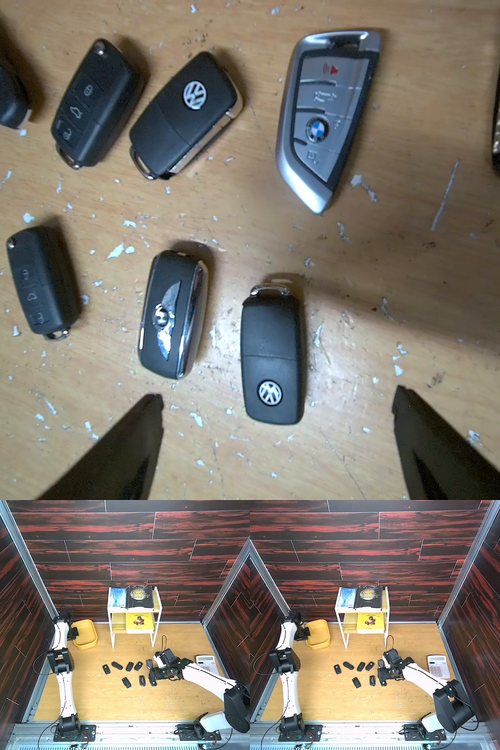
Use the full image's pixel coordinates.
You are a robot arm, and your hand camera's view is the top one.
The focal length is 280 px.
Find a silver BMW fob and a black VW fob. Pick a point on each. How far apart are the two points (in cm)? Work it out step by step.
Silver BMW fob: at (325, 116), depth ≈ 12.9 cm
Black VW fob: at (271, 359), depth ≈ 14.1 cm
Difference across the image ≈ 11.1 cm
Depth difference = 14.1 - 12.9 = 1.2 cm
Distance = √(difference across the image² + depth difference²) = √(11.1² + 1.2²) = 11.2 cm
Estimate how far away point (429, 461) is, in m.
0.07
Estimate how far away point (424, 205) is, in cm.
13.6
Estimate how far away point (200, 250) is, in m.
0.16
